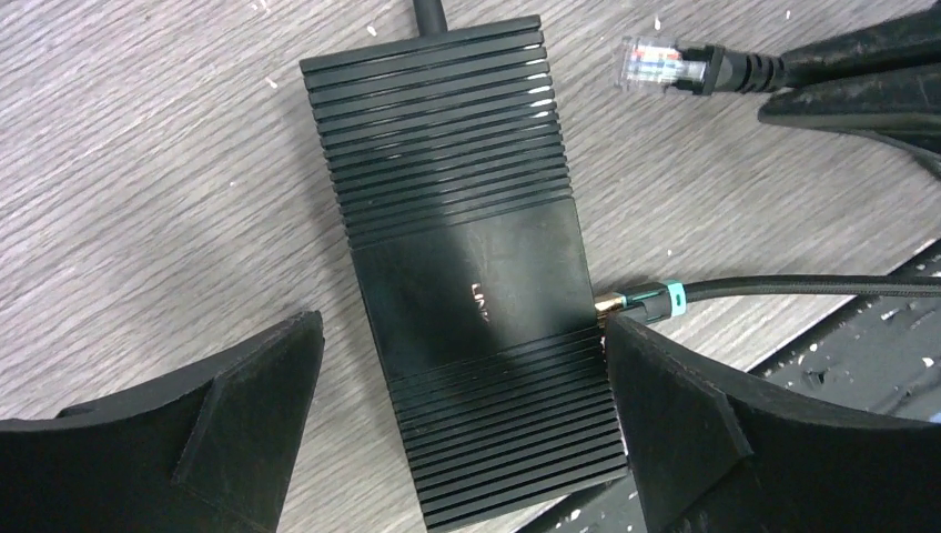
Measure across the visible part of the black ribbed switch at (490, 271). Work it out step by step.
Real span: about 6.4 cm
Endpoints: (363, 297), (584, 252)
Span in the image = sqrt((584 - 363)^2 + (297 - 252)^2) = 226 px
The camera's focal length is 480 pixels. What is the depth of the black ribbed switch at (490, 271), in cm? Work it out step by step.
Depth = focal length * real span / span in the image = 480 * 6.4 / 226 = 13.6 cm
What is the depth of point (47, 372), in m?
0.145
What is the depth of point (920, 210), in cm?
18.4
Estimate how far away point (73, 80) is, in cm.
13.7
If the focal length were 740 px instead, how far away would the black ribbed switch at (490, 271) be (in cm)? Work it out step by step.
Depth = focal length * real span / span in the image = 740 * 6.4 / 226 = 21.0 cm
